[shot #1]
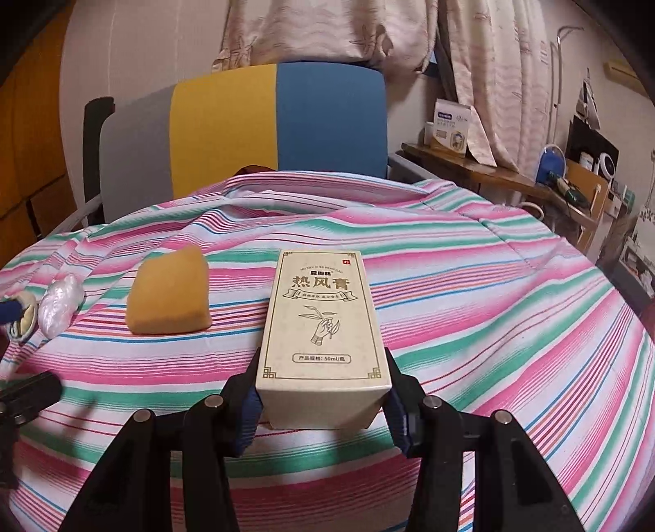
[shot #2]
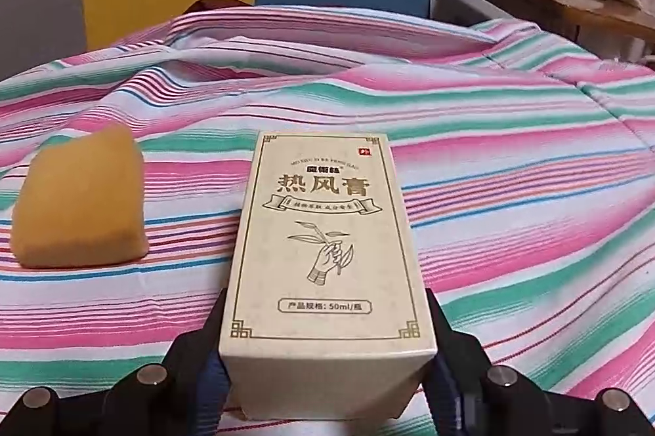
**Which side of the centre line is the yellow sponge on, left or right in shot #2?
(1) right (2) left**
(2) left

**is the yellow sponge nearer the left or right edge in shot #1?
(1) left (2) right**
(1) left

